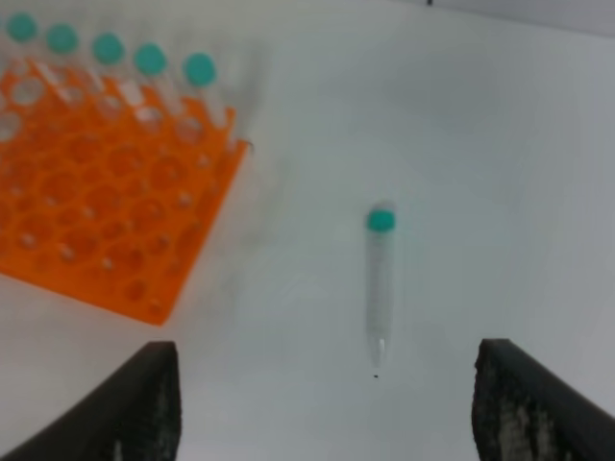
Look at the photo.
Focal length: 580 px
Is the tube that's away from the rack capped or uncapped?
Capped
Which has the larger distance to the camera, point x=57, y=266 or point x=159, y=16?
Point x=159, y=16 is further.
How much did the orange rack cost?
The photo can't show what the orange rack cost.
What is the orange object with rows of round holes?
It is a rack for holding tubes.
